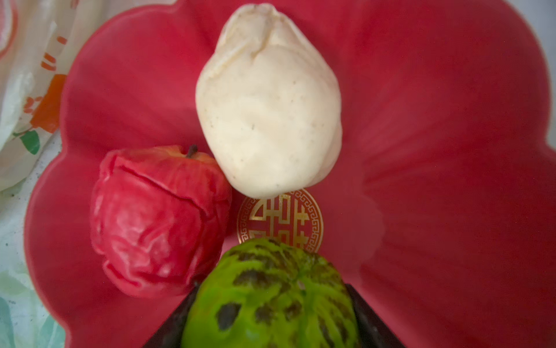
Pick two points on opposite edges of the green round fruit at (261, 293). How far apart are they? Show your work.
Real size: about 5.8 cm
Edges: (197, 293), (348, 293)
Size in the image = 348 - 197 = 151 px
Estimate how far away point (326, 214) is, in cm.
13.2
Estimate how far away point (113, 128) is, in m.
0.11
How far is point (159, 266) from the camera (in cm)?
8.2
